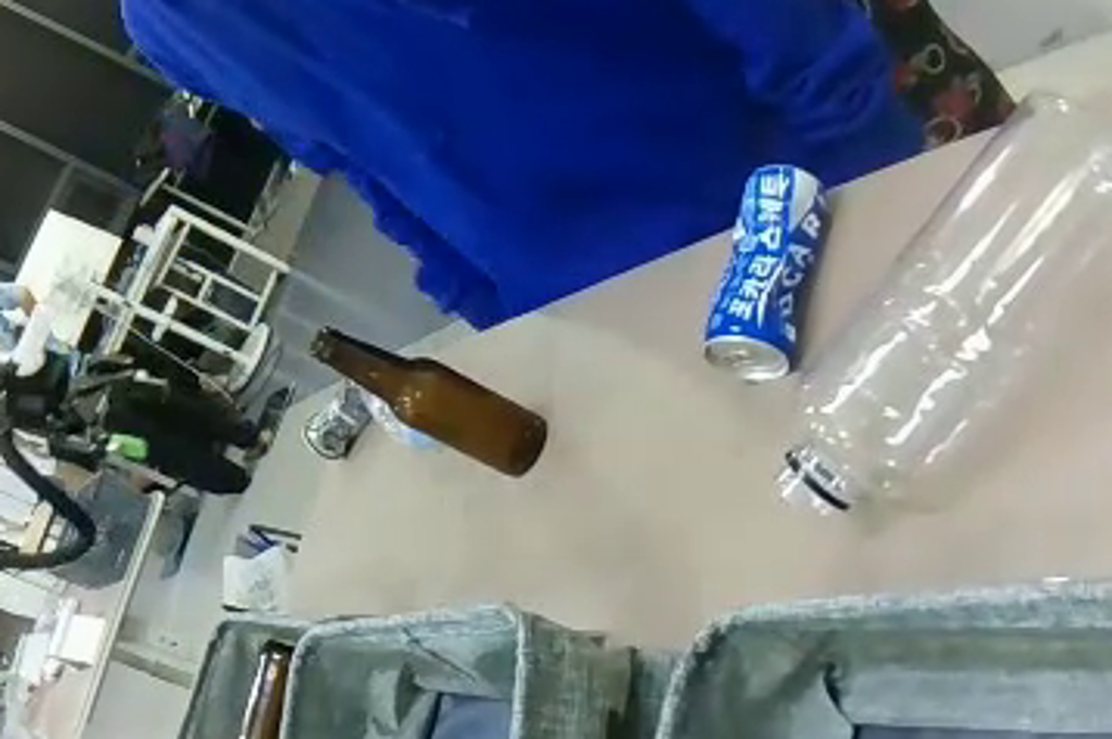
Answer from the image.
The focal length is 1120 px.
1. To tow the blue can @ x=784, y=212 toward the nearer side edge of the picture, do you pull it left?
no
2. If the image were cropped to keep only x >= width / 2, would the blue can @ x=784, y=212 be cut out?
no
